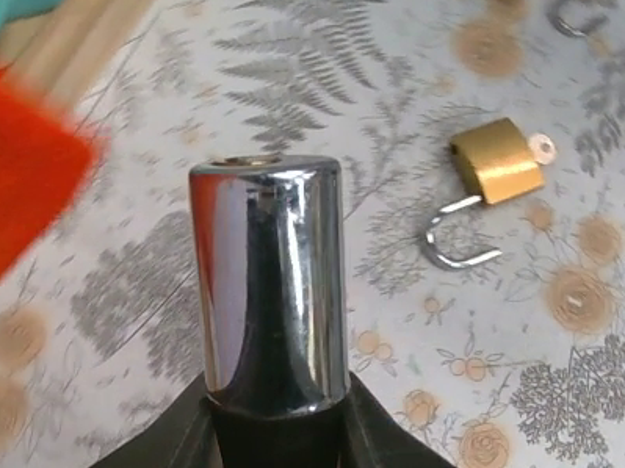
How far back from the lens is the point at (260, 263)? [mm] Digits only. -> 99
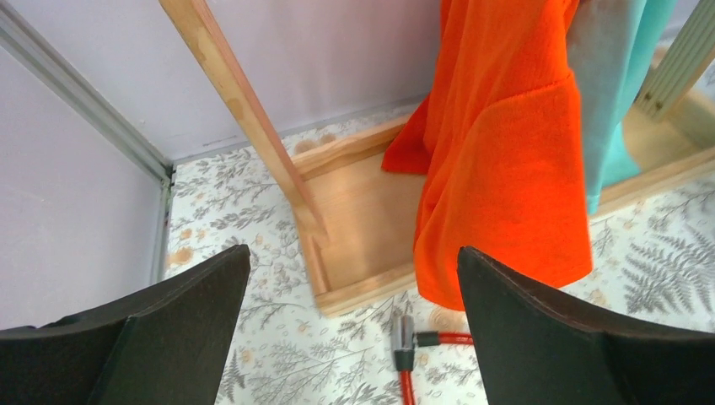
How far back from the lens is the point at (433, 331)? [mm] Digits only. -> 419
